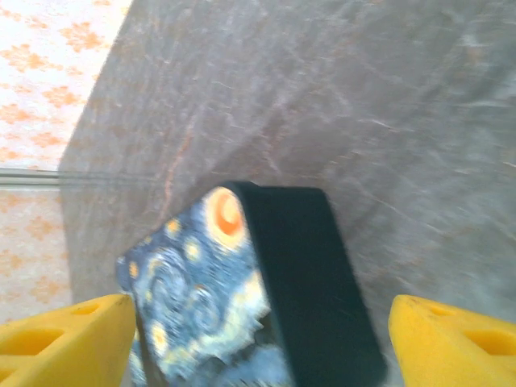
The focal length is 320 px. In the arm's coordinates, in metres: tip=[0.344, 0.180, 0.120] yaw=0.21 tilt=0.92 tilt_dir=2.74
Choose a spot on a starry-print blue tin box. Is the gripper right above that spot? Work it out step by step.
Starry-print blue tin box: at (243, 288)
Spot straight below the gripper: (408, 259)
Gap right in the image ≈ -0.046 m
Gap up in the image ≈ -0.010 m
Image right, in the arm's axes = (cos(yaw), sin(yaw)) = (cos(0.21), sin(0.21)) = (0.978, 0.208)
Image up, in the arm's axes = (-sin(yaw), cos(yaw)) = (-0.208, 0.978)
Move = gap right × image right + gap up × image up = -0.046 × (0.978, 0.208) + (-0.010) × (-0.208, 0.978) = (-0.043, -0.019) m
New position = tip + move = (0.344, 0.180) + (-0.043, -0.019) = (0.301, 0.161) m
Distance to move = √((-0.043)² + (-0.019)²) = 0.047 m
Lined up (within 0.02 m)? 0.047 ≥ 0.02, so no
